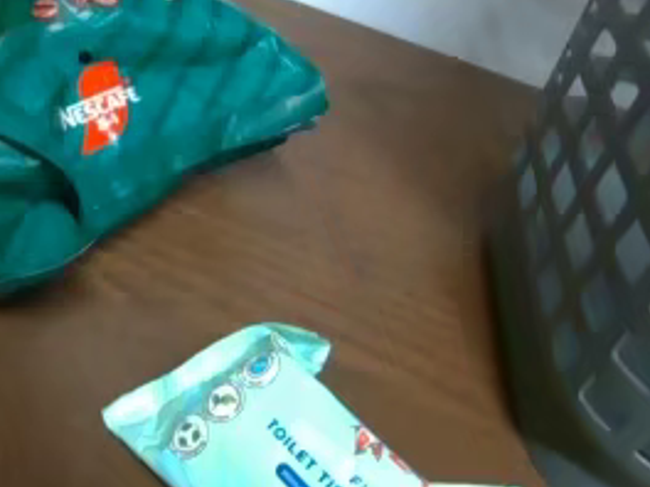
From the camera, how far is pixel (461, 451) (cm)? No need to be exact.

33 cm.

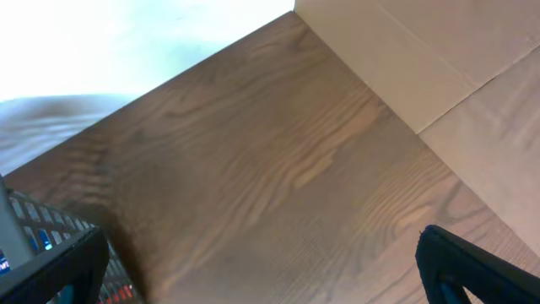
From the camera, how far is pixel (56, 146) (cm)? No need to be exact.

54 cm.

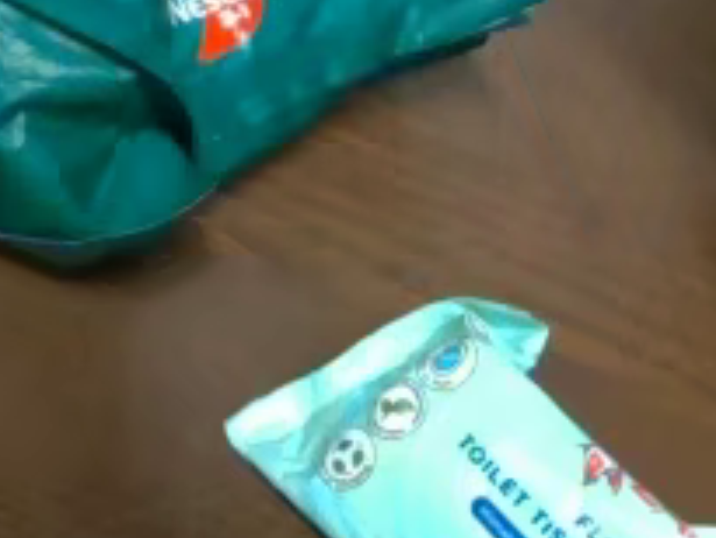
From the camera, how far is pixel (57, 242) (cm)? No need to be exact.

27 cm.

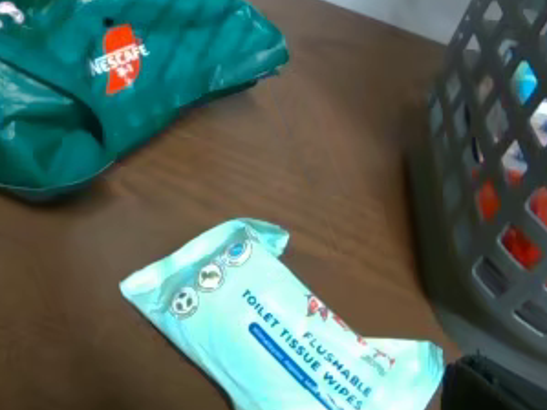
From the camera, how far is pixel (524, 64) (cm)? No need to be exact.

30 cm.

